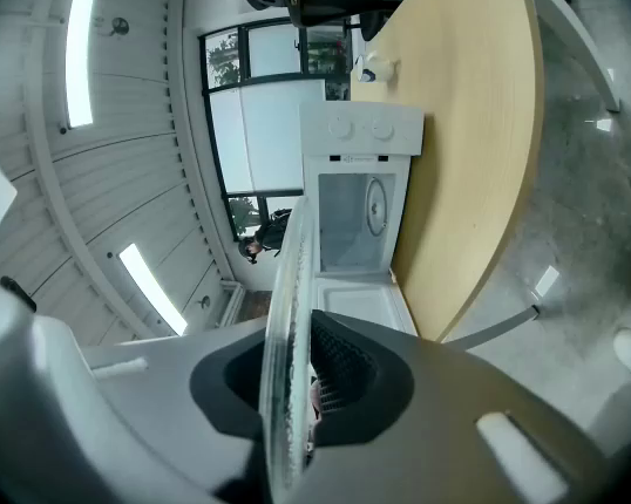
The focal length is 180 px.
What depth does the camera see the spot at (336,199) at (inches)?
24.9 in

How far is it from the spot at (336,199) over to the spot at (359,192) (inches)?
3.6 in

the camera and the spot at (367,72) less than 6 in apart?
No

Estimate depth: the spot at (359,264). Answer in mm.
550 mm

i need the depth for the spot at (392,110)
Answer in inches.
9.4 in

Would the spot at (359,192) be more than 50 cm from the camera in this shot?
Yes

